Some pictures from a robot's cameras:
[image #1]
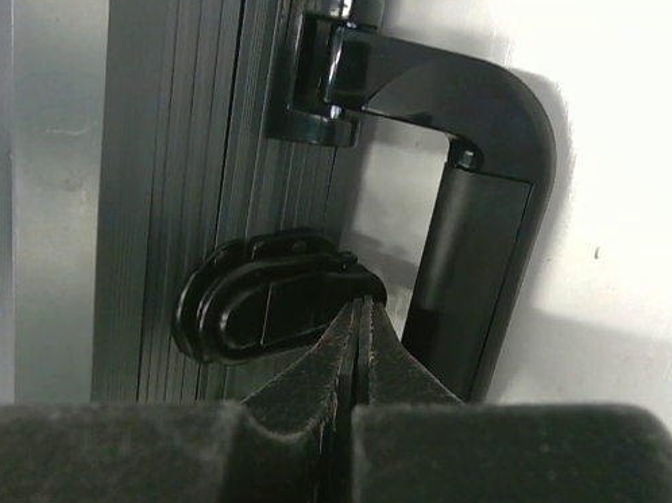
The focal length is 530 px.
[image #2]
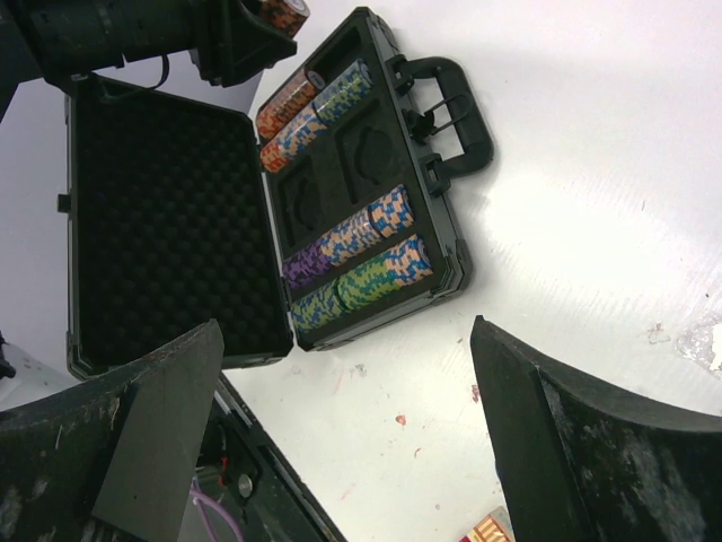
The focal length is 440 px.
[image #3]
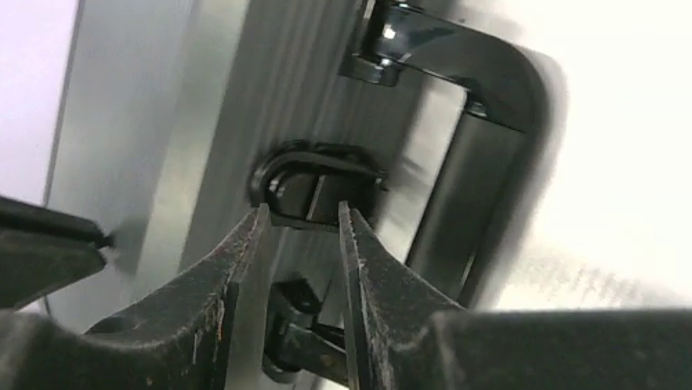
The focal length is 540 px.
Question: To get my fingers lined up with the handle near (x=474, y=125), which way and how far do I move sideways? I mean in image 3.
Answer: right 0.053 metres

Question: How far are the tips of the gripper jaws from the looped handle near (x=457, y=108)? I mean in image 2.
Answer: 0.338 metres

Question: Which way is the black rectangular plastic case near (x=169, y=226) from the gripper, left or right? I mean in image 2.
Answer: left

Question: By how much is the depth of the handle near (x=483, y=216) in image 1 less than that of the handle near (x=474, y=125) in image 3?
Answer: 0.040 metres

